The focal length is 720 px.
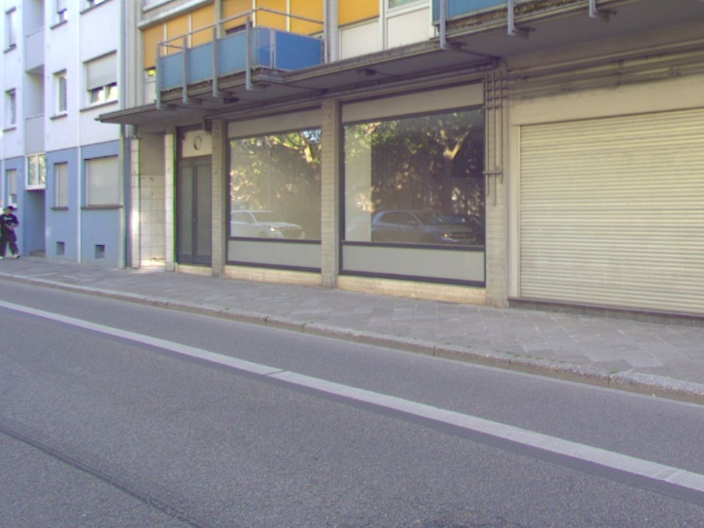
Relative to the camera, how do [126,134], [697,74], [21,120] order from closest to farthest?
[697,74] < [126,134] < [21,120]

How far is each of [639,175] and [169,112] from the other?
10944 millimetres

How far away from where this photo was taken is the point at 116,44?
2021 centimetres

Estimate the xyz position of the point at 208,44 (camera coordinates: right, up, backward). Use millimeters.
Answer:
(-3189, 4829, -16687)

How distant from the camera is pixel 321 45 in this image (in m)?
13.3

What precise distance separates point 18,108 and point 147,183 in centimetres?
991

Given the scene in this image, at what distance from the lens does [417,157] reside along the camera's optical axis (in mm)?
20007

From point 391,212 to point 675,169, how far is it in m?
11.7

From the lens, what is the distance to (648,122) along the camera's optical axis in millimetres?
8449

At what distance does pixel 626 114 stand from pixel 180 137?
1191 centimetres

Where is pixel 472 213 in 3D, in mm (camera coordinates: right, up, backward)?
(3640, 1472, -21513)

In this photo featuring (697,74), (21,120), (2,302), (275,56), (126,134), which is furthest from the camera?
(21,120)

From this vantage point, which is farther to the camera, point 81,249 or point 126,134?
point 81,249

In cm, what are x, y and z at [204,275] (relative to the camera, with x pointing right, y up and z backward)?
(-324, -21, -1711)

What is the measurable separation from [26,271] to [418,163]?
36.5 ft

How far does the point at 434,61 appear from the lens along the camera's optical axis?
1038cm

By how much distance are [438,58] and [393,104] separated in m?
1.94

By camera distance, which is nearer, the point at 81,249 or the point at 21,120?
the point at 81,249

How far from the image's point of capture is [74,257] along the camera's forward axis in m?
23.0

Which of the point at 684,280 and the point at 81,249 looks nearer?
the point at 684,280

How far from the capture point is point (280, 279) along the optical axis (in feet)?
48.7

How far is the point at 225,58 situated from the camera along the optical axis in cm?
1318

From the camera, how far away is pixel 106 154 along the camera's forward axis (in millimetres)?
20978
